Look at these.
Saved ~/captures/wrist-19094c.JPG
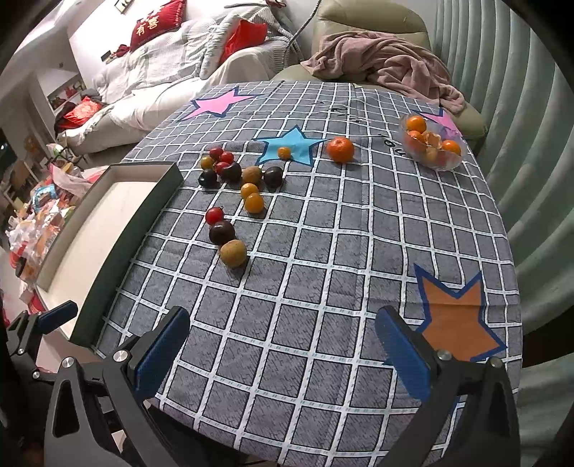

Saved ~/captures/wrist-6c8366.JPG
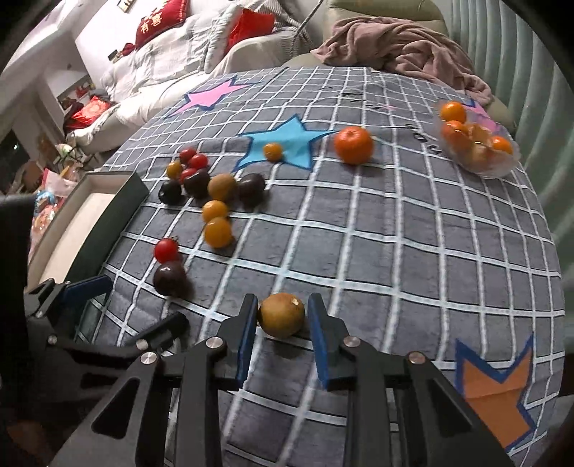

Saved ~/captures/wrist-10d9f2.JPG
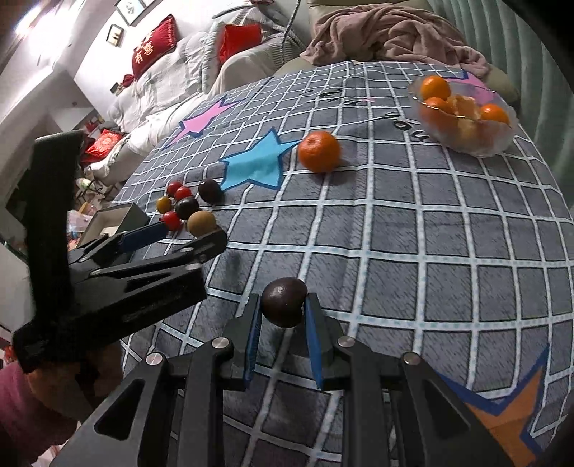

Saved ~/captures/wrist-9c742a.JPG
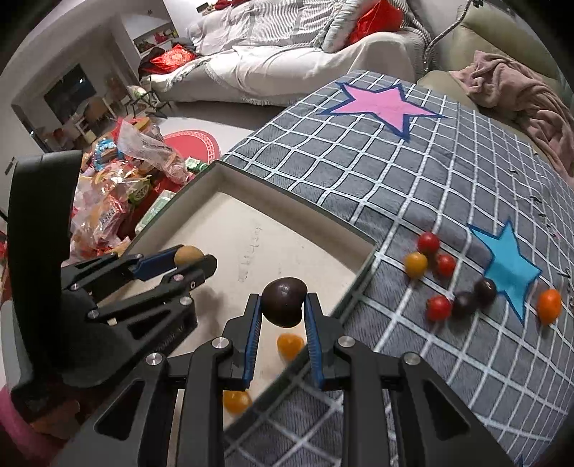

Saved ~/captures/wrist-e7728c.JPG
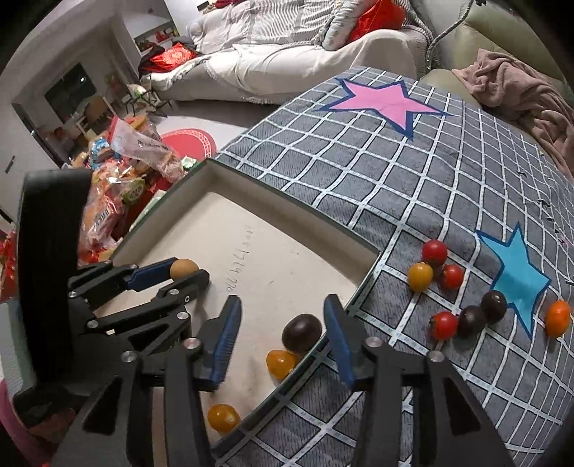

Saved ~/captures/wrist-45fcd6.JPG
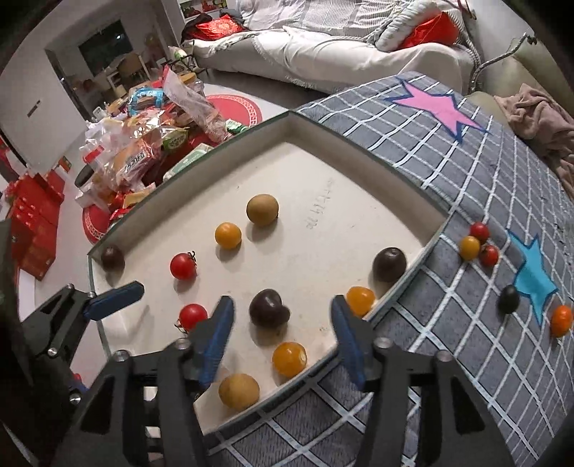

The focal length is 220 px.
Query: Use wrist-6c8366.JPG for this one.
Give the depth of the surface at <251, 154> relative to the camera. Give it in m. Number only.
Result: 0.232
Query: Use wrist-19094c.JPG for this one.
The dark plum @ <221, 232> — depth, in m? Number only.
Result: 0.226
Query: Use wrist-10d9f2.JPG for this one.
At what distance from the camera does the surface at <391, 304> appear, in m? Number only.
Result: 0.115
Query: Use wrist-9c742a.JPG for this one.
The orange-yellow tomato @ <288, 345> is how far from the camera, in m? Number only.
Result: 0.152
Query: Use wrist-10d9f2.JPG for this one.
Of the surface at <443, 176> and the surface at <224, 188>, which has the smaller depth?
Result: surface at <443, 176>
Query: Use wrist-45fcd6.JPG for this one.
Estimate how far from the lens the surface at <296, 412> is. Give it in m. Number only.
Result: 0.125
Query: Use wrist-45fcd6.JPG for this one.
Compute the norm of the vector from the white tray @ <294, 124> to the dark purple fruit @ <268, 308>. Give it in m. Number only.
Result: 0.208
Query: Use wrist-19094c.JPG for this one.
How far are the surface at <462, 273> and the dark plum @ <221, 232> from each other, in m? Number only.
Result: 0.273
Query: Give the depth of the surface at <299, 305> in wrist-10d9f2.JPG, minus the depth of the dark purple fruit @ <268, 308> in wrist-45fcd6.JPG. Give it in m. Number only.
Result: -0.025
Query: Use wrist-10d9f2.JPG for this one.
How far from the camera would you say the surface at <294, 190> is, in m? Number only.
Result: 0.190
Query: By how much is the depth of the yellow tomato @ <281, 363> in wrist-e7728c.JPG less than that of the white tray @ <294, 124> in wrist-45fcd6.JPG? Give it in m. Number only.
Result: 0.102
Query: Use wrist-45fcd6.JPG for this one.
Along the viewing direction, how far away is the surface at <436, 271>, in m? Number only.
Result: 0.154
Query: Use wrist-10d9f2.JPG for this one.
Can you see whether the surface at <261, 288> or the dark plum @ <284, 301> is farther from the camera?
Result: surface at <261, 288>
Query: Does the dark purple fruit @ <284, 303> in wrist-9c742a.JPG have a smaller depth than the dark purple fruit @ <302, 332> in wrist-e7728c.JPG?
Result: yes
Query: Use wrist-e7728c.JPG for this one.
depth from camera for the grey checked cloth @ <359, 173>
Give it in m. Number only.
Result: 0.217
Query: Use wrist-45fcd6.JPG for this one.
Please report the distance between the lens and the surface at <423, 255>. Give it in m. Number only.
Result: 0.132
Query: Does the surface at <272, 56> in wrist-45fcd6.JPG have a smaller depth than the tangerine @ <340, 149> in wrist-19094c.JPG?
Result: no
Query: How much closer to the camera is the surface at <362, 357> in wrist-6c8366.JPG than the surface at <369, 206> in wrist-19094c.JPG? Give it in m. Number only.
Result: 0.180
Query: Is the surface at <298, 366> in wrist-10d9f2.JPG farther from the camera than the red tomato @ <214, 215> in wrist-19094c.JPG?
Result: no
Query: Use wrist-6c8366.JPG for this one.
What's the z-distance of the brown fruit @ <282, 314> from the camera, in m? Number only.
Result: 0.108
